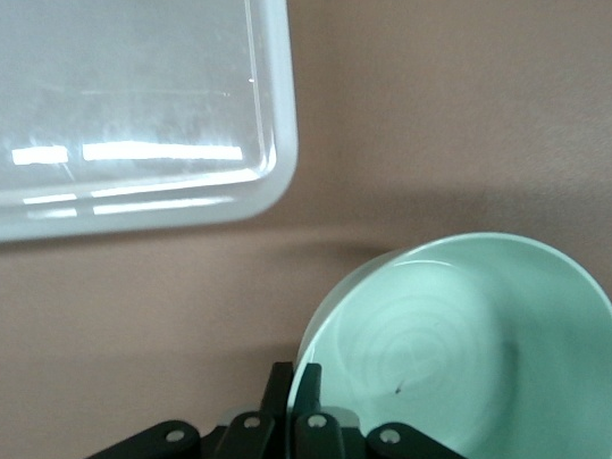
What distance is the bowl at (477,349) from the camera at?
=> The camera is 174 mm from the bowl at (477,349).
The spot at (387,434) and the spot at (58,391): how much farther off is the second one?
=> I'd say 89 mm.
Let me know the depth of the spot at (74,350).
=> 196 mm, roughly.
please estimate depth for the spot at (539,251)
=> About 138 mm.
